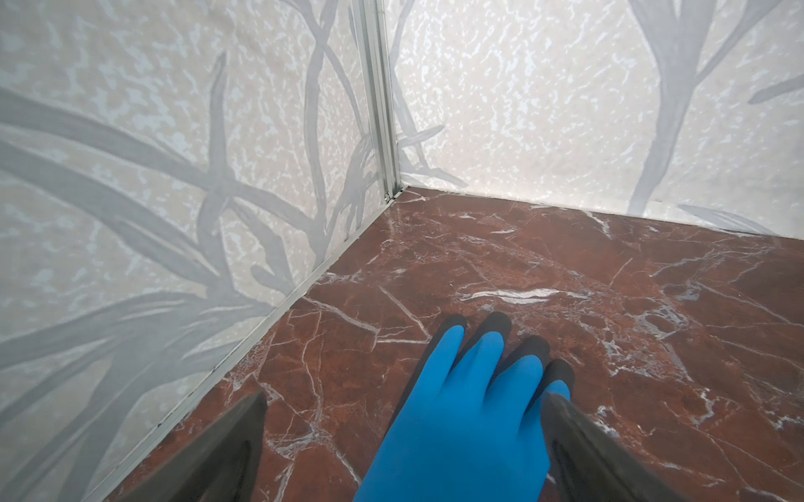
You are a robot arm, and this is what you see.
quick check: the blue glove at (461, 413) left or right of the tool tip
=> right
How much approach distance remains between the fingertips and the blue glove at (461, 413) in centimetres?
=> approx. 5.6 centimeters
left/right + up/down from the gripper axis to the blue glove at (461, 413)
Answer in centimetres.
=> 4.0 centimeters to the right; 8.4 centimeters down
